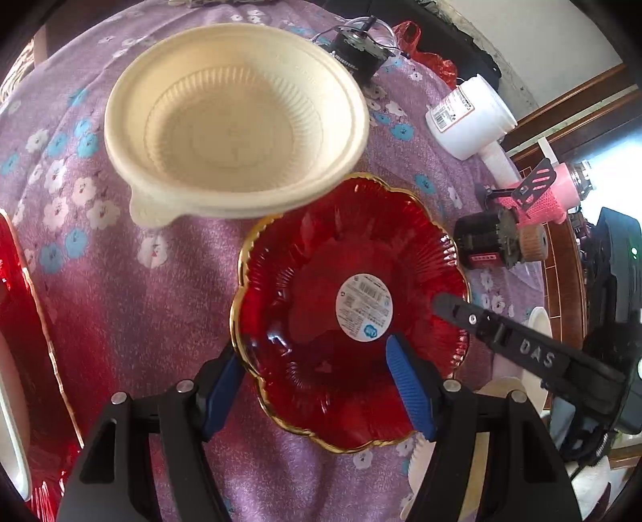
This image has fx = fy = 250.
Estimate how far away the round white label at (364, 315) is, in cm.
16.5
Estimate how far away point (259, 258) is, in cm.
11.8
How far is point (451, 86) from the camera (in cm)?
70.4
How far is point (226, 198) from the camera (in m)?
0.091
